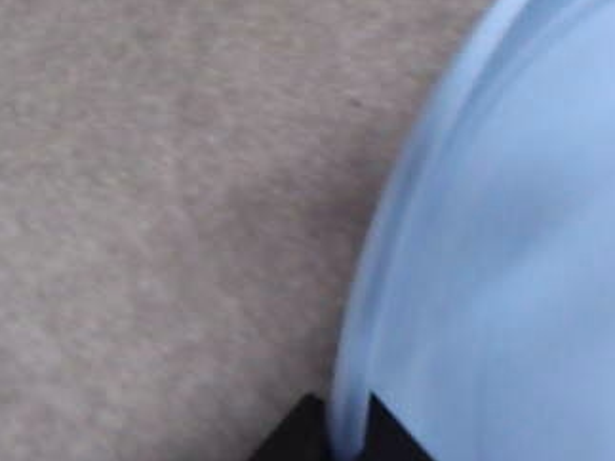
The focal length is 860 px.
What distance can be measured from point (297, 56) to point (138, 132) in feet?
0.113

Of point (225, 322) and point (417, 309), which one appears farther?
point (225, 322)

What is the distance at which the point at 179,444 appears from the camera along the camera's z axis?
0.162 metres

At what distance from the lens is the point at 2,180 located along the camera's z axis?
159mm

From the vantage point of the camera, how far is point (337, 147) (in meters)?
0.169

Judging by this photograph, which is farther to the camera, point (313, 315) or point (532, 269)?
point (313, 315)

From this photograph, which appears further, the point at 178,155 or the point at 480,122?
the point at 178,155

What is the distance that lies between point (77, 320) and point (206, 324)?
0.077ft

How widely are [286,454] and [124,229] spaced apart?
0.073m

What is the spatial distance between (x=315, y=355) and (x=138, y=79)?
63mm

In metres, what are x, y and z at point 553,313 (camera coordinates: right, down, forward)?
(0.040, 0.014, 0.140)

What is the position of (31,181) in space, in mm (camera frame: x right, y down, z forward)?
(-51, -9, 160)

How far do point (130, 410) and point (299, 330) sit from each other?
0.035 metres

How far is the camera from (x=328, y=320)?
0.168 metres

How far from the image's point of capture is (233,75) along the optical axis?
166 mm

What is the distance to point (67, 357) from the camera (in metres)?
0.160

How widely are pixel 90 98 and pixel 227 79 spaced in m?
0.026

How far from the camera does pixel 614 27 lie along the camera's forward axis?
0.134 meters

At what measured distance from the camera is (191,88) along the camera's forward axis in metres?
0.165

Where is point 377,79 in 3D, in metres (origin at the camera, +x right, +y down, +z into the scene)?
(0.014, -0.030, 0.172)

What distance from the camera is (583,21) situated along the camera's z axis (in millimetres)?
132
